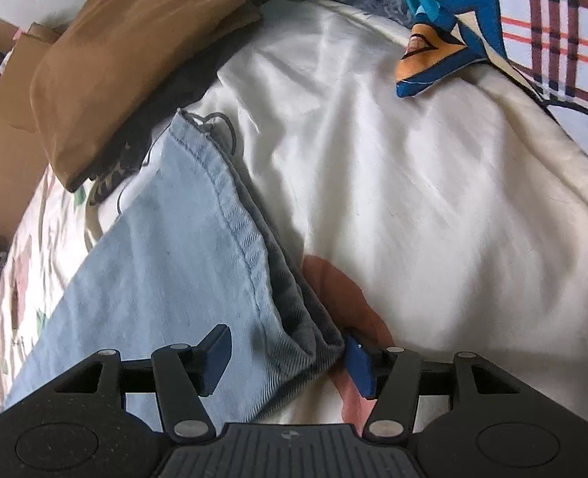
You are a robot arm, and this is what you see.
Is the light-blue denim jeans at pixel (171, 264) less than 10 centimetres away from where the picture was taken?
no
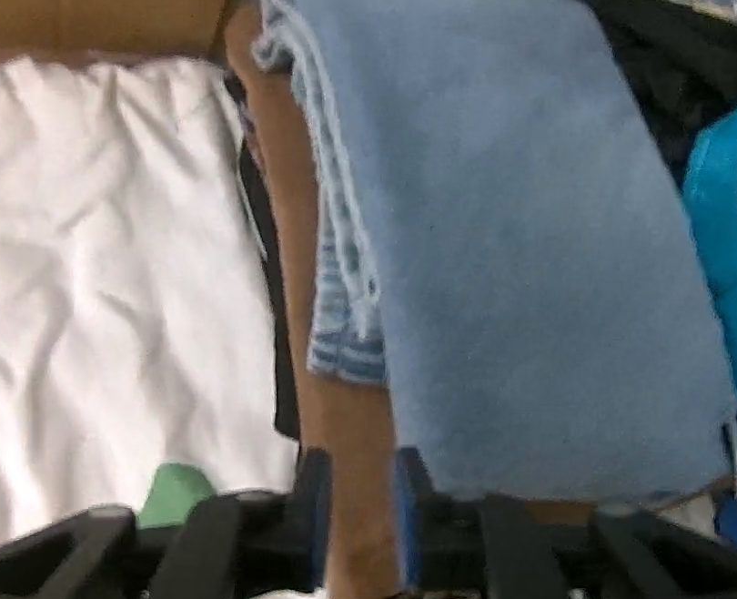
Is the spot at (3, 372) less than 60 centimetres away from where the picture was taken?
yes
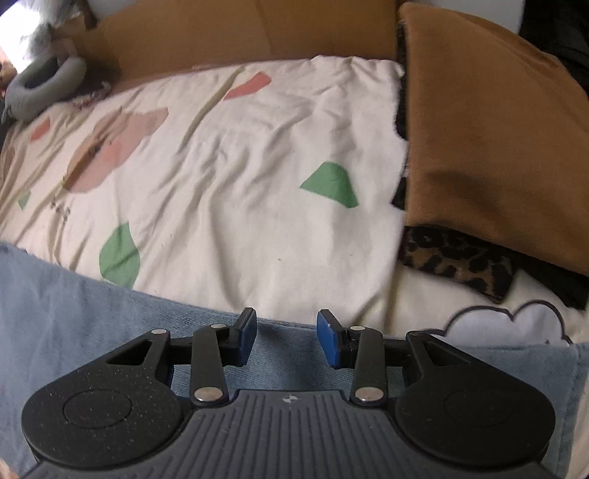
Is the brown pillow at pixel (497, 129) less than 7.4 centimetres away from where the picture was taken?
no
